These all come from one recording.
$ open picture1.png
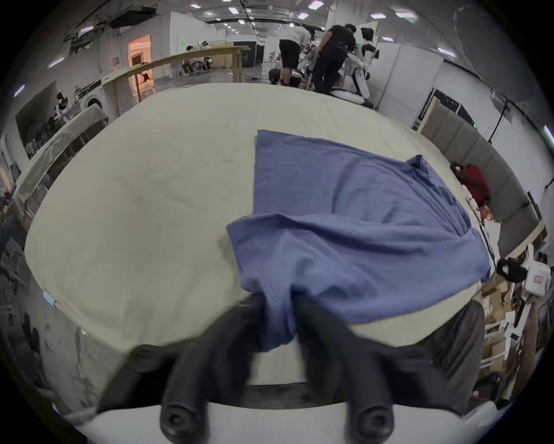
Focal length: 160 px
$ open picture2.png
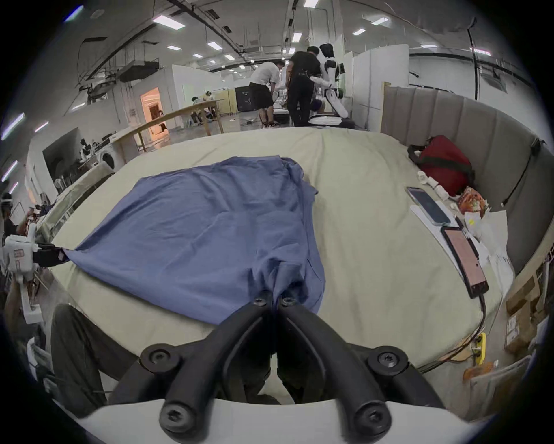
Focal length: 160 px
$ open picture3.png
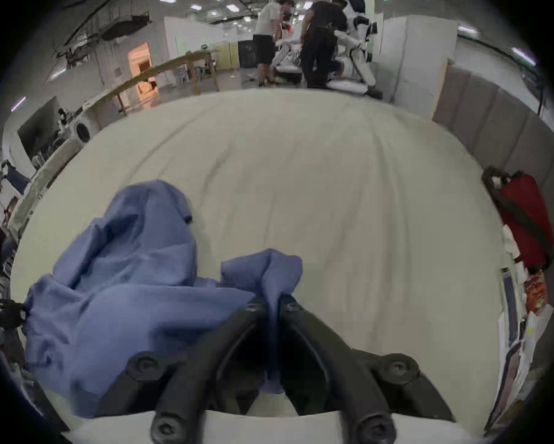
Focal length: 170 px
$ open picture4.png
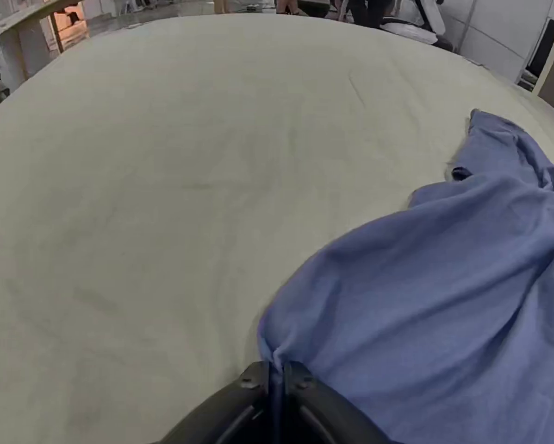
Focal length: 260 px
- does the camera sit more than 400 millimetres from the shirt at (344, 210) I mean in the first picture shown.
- no
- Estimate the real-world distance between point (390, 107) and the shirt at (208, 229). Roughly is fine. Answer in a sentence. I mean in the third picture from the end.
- A straight line from point (390, 107) to the shirt at (208, 229) would be 1136 millimetres long.
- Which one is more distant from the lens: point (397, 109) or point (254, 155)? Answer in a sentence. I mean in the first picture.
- Of the two, point (397, 109) and point (254, 155), the farther is point (397, 109).
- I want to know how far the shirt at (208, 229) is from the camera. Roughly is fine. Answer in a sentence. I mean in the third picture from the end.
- The shirt at (208, 229) appears at a camera distance of 243 millimetres.
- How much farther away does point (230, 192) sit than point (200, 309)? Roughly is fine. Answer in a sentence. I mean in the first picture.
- Compared with point (200, 309), point (230, 192) is farther from the lens by 83 millimetres.
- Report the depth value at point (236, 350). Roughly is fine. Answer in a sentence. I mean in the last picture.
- Seen from the camera, point (236, 350) lies at a depth of 121 millimetres.
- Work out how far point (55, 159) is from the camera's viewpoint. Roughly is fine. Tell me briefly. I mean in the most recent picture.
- The distance from the camera to point (55, 159) is 215 millimetres.
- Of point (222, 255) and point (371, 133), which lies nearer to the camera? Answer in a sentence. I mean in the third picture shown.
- Of point (222, 255) and point (371, 133), the lower depth value goes to point (222, 255).
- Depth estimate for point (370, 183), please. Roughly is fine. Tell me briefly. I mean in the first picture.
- Point (370, 183) lies at roughly 236 millimetres from the camera.
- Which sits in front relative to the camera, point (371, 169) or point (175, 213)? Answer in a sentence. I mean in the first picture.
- Weighing point (371, 169) against point (175, 213) for camera distance, the nearer is point (175, 213).
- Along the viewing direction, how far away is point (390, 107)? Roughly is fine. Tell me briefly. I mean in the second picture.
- Measured from the camera, point (390, 107) is 672 millimetres away.
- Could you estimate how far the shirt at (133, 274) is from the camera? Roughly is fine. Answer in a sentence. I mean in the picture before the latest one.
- In camera coordinates, the shirt at (133, 274) has a depth of 109 millimetres.
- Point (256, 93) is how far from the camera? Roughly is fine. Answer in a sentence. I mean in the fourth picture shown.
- From the look of it, point (256, 93) is 284 millimetres from the camera.
